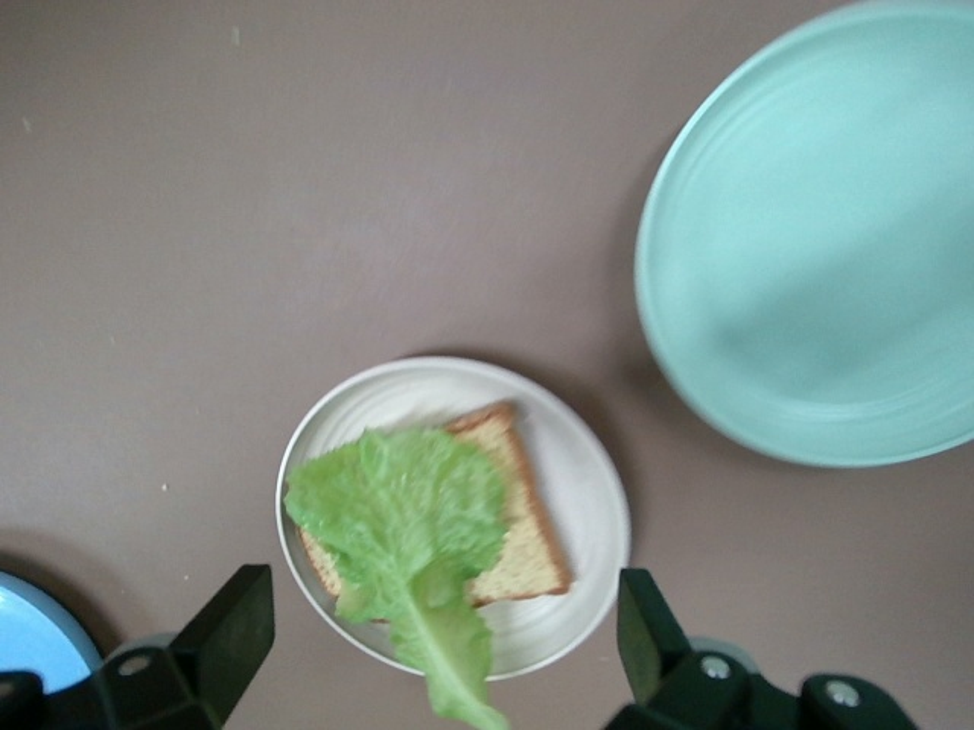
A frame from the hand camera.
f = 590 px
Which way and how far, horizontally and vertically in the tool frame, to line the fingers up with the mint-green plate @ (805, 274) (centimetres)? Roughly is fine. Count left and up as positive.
(-16, +9)

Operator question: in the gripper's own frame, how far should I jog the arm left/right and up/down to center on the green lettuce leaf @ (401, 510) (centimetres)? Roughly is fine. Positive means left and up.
(+3, -3)

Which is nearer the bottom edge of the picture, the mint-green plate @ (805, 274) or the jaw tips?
The jaw tips

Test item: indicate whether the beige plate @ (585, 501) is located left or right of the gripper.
right

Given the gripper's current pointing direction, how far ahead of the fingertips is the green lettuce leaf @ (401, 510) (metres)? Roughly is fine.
0.14

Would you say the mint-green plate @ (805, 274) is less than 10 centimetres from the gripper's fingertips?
No

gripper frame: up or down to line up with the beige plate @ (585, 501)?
down

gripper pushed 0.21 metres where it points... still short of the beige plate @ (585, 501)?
No

